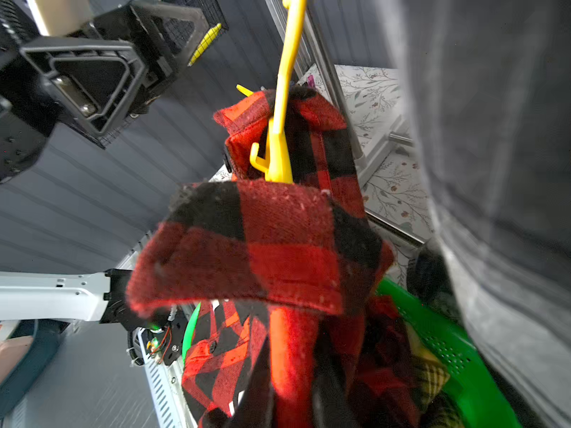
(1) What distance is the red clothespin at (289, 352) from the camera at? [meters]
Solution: The camera is 0.070 meters from the red clothespin at (289, 352).
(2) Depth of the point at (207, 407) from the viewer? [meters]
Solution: I'd estimate 0.280 meters.
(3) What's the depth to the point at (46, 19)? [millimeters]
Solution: 183 millimeters from the camera.
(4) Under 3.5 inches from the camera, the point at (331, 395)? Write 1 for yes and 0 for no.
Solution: 1
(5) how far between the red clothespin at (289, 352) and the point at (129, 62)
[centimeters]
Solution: Around 19.4 centimeters, point to point.
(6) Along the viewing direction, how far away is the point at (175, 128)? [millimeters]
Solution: Approximately 701 millimeters.
